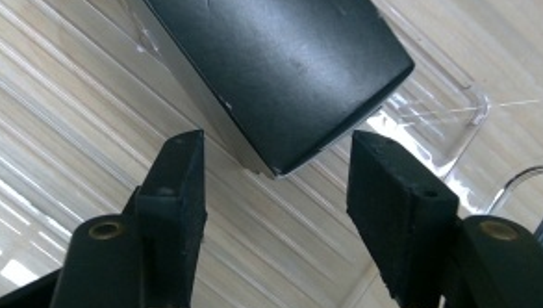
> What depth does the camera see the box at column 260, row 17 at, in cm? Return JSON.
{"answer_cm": 10}
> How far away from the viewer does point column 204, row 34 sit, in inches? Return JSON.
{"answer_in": 4}
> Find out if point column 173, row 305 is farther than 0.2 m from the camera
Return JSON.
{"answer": false}
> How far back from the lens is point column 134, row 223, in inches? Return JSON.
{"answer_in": 3}
